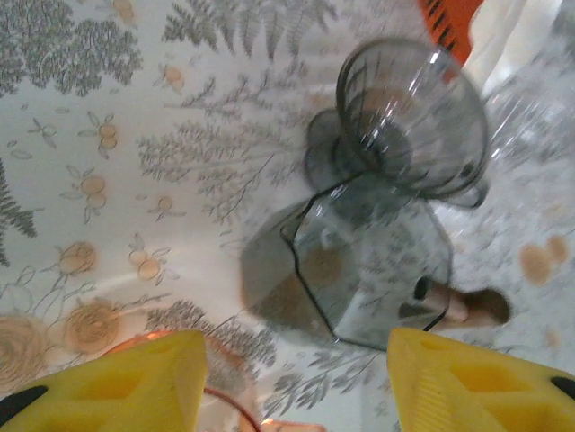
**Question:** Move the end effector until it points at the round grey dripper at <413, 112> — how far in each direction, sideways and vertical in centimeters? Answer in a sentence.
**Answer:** That's 8.4 cm to the right and 3.0 cm up.

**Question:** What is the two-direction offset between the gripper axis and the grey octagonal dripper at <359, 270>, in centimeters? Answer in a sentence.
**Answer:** The in-plane displacement from the gripper axis to the grey octagonal dripper at <359, 270> amounts to 4.9 cm to the right and 7.8 cm down.

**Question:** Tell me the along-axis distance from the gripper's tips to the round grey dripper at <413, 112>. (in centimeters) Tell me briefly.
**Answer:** The round grey dripper at <413, 112>: 18.3 cm.

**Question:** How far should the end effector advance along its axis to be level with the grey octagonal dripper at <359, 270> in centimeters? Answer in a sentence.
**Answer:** The grey octagonal dripper at <359, 270> is 14.9 cm ahead.

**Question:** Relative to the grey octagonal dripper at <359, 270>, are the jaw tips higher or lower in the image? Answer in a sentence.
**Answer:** In the image, the jaw tips appear lower than the grey octagonal dripper at <359, 270>.

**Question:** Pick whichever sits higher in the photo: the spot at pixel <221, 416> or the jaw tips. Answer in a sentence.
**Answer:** The jaw tips are higher in the photo.

